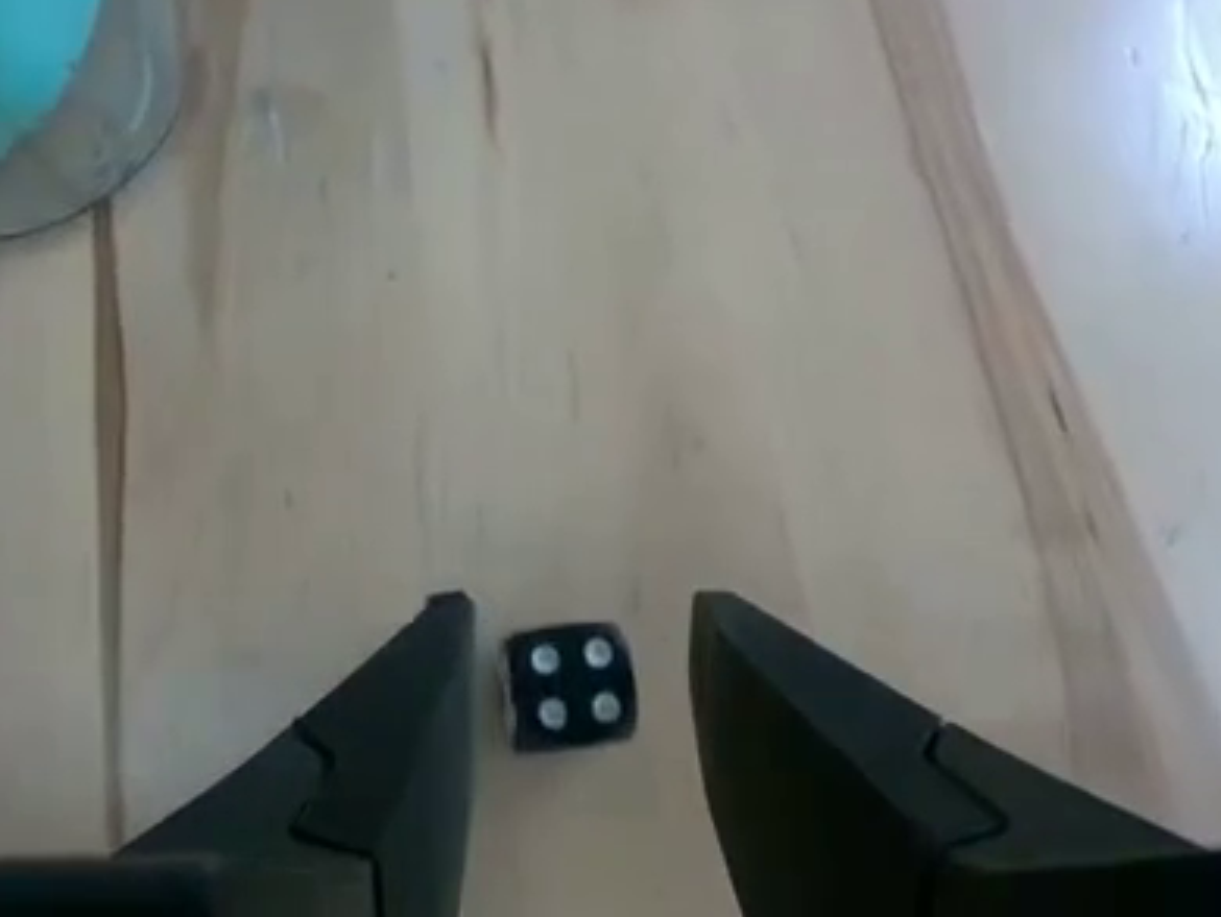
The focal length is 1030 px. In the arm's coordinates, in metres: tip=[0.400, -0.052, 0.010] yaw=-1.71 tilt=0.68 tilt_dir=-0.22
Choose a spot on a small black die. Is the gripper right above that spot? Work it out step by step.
Small black die: at (571, 690)
Where the gripper would land: (595, 666)
Gap right in the image ≈ -0.003 m
Gap up in the image ≈ -0.002 m
Image right, in the arm's axes = (cos(yaw), sin(yaw)) = (cos(-1.71), sin(-1.71)) = (-0.139, -0.990)
Image up, in the arm's axes = (-sin(yaw), cos(yaw)) = (0.990, -0.139)
Move = gap right × image right + gap up × image up = -0.003 × (-0.139, -0.990) + (-0.002) × (0.990, -0.139) = (-0.002, 0.003) m
New position = tip + move = (0.400, -0.052) + (-0.002, 0.003) = (0.398, -0.049) m
Length of the move = √((-0.002)² + 0.003²) = 0.004 m
Lined up (within 0.02 m)? 0.004 < 0.02, so yes
